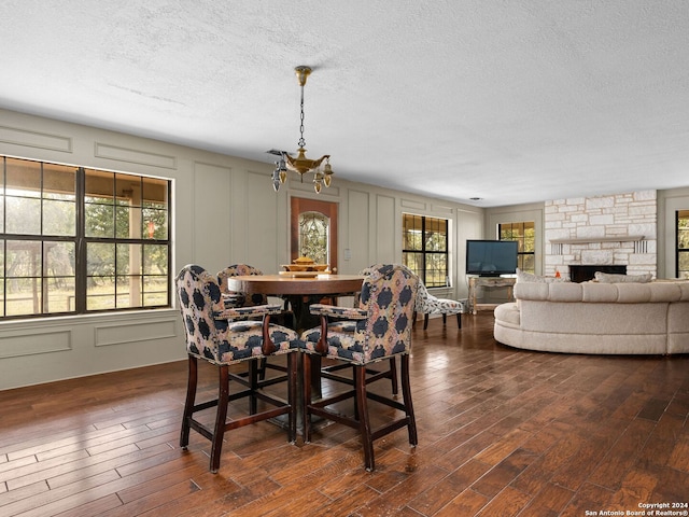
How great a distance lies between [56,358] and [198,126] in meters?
2.48

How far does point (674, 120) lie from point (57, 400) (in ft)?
18.6

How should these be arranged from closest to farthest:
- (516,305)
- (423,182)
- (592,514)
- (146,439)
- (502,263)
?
(592,514)
(146,439)
(516,305)
(423,182)
(502,263)

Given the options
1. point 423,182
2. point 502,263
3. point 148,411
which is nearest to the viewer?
point 148,411

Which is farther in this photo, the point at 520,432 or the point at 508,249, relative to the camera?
the point at 508,249

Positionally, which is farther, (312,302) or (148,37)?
(312,302)

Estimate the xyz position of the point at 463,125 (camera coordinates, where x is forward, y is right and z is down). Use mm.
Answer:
(4062, 1116, -1248)

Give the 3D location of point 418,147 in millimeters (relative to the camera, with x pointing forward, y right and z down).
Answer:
(4828, 822, -1243)

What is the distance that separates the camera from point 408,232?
810 cm

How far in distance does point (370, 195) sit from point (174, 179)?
3.29 meters

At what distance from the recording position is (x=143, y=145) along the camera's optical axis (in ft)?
14.6

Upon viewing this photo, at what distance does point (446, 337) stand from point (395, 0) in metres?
4.71

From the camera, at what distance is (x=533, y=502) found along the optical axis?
190 centimetres

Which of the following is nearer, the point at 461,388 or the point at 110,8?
the point at 110,8

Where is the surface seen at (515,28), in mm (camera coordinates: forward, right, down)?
(2371, 935, -1259)

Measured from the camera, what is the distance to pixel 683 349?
188 inches

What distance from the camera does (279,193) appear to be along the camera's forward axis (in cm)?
566

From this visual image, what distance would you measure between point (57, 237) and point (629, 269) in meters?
8.47

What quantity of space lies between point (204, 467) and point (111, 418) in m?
1.14

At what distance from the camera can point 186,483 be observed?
2.08 metres

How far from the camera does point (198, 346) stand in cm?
238

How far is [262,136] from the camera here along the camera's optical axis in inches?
173

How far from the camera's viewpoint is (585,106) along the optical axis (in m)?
3.52
